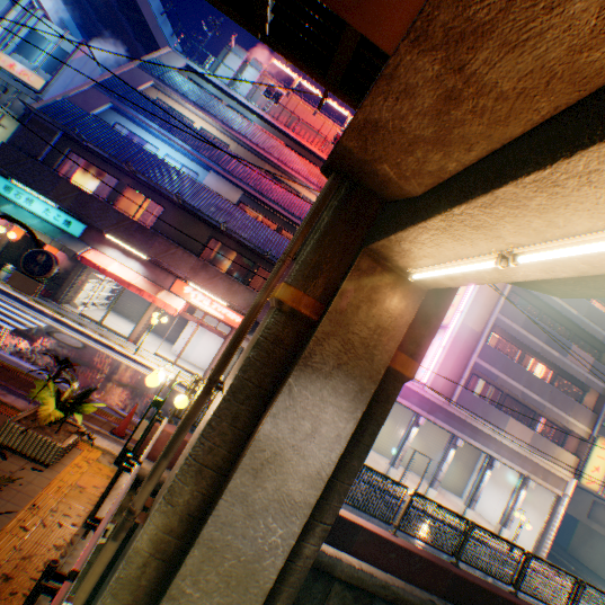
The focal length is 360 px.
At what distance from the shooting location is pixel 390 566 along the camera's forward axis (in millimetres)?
9727

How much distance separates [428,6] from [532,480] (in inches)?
1072

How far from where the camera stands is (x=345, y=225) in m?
6.91

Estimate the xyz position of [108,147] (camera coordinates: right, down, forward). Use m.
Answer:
(-9.39, -7.63, 17.78)

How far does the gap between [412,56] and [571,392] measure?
29.7m

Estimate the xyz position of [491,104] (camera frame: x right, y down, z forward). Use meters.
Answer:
(1.74, -1.82, 3.15)

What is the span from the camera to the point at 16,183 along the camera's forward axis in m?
17.2

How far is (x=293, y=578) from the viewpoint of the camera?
6751 mm

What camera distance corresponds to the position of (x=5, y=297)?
617 inches

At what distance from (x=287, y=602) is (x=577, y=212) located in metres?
7.71

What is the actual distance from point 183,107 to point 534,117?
24.9m

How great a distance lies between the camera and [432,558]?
10.0m

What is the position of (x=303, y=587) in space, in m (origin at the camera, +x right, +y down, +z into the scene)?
(0.06, 6.92, 9.09)

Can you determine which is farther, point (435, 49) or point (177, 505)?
point (177, 505)

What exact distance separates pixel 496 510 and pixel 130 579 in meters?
28.6

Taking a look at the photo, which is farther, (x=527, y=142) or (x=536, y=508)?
(x=536, y=508)

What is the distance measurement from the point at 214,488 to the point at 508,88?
700cm

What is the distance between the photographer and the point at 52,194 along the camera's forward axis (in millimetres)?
17041

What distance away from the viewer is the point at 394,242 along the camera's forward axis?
5639mm

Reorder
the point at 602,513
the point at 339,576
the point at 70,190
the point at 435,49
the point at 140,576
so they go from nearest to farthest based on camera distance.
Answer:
the point at 435,49 → the point at 140,576 → the point at 339,576 → the point at 70,190 → the point at 602,513

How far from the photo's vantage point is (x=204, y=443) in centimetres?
653

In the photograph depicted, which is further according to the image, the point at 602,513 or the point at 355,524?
the point at 602,513

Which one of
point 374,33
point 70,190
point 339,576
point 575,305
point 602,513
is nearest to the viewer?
point 374,33
